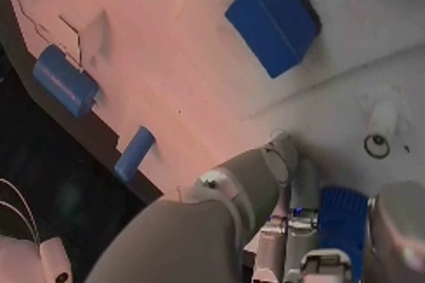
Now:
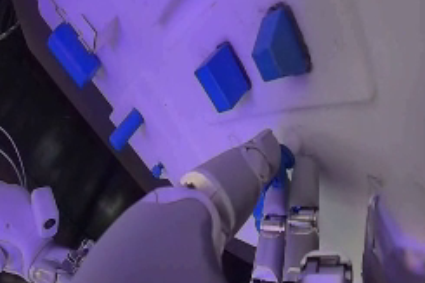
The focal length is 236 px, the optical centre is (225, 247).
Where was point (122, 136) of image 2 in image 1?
[129, 162]
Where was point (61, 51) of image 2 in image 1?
[50, 79]
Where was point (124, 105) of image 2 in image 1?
[129, 126]
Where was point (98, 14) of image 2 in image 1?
[77, 11]
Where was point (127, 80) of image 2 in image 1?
[129, 95]
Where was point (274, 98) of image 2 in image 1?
[366, 40]
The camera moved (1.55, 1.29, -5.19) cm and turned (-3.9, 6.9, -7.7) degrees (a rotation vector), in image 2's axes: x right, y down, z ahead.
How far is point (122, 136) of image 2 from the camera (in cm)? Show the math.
In image 1: (129, 162)
Lens distortion: too large to triangulate
Depth by eye ≈ 20.9 cm
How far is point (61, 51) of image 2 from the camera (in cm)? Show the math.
In image 1: (50, 79)
Lens distortion: too large to triangulate
Depth by eye ≈ 18.1 cm
